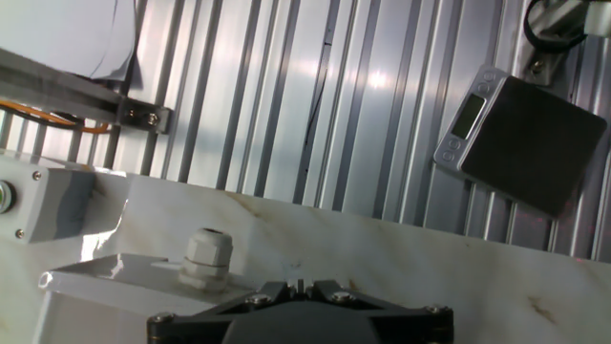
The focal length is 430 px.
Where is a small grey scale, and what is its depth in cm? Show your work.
Position in the image: (521, 143)
Endpoints: (457, 112), (583, 174)
Size in pixels = √((583 - 457)² + (174 - 112)²) = 140 px
True size ≈ 12.4 cm
Distance = focal length × true size / size in pixels = 430 × 12.4 / 140 = 38.1 cm
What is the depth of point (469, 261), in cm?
41.2
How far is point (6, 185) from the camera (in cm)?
37.2
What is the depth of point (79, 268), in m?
0.26
